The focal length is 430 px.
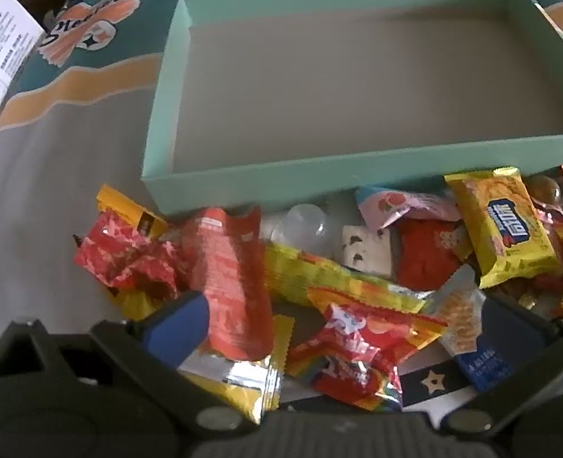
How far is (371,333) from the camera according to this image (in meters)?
0.23

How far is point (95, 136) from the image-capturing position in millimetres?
380

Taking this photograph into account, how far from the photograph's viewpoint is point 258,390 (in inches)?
9.69

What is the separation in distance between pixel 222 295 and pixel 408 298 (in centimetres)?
11.4

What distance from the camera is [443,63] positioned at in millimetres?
385

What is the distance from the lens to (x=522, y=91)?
1.178ft

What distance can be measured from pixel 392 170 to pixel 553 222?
0.453 feet

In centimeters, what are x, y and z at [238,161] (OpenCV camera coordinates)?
(-3.6, -5.5, 34.8)

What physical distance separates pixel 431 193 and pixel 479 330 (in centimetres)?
11.3

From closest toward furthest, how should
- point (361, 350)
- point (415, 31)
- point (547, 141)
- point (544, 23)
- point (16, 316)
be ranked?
1. point (361, 350)
2. point (547, 141)
3. point (16, 316)
4. point (544, 23)
5. point (415, 31)

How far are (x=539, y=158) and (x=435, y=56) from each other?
0.17 meters

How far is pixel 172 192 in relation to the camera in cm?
29.6

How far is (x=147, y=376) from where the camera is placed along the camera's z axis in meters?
0.08

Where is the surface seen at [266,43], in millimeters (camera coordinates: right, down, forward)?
(-19, -193, 418)

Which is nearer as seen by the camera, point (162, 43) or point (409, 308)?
point (409, 308)

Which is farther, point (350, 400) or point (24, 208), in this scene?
point (24, 208)

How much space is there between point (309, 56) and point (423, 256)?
240 mm

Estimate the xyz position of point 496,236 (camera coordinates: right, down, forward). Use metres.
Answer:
(0.138, 0.007, 0.251)

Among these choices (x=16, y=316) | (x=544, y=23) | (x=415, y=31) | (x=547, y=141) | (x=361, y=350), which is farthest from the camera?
(x=415, y=31)

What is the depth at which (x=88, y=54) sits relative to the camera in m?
0.44

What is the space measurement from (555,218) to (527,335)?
0.24m

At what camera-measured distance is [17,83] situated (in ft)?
1.47

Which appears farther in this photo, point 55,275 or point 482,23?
point 482,23
